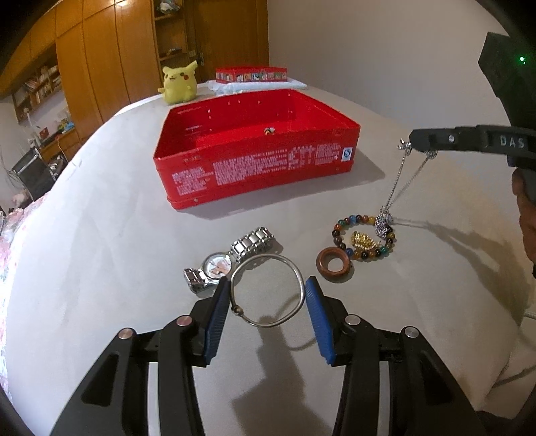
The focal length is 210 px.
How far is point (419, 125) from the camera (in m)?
0.757
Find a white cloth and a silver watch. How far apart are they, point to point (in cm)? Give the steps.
White cloth: pixel (107, 252), depth ≈ 17.9 cm
Silver watch: pixel (218, 265), depth ≈ 16.6 cm
Offset in the image plane ≈ 14.1 cm
Depth offset = 17.9 − 16.6 = 1.3 cm
Total distance = √(offset in the image plane² + depth offset²) = √(14.1² + 1.3²) = 14.2 cm
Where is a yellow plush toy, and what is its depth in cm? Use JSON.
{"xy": [179, 88], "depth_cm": 53.7}
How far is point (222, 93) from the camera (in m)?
0.616
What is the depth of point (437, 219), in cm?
20.3
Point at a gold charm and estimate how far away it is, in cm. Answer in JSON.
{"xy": [361, 241], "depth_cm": 17.9}
